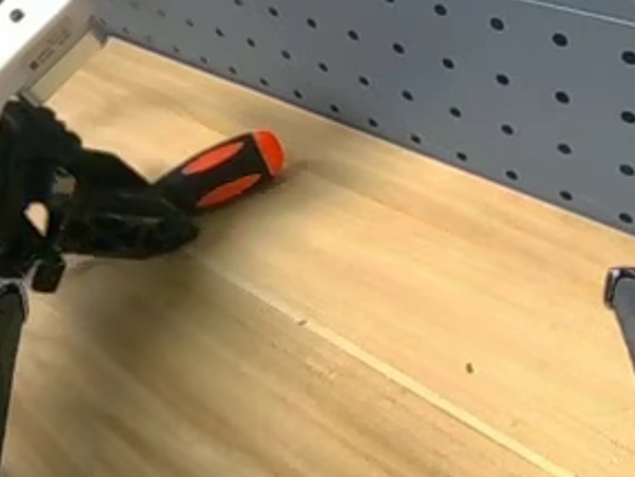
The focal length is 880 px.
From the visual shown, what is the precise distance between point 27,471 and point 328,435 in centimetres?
12.7

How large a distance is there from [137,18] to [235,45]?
0.087 meters

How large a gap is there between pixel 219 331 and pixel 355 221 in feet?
0.266

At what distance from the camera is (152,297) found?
0.403 meters

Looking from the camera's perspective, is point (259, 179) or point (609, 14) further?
point (259, 179)

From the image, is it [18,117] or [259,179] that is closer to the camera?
[18,117]

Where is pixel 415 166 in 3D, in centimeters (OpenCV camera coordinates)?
(4.6, -3.5, 42.7)

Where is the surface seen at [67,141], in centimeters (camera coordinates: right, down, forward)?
(-10.2, -3.9, 34.9)

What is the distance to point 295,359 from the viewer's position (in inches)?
14.36

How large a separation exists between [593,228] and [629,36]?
0.312 feet

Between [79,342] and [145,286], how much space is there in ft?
0.132

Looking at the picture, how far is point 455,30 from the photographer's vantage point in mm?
367

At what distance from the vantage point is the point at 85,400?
0.373 meters

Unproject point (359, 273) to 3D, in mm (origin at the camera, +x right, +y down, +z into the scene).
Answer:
(18, 15, 386)

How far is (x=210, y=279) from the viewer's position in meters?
0.403

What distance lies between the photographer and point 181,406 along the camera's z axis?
14.25 inches

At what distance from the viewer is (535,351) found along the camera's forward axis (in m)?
0.344

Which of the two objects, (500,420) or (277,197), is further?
(277,197)

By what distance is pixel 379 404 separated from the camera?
1.128ft

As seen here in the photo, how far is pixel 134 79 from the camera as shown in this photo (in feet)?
1.778
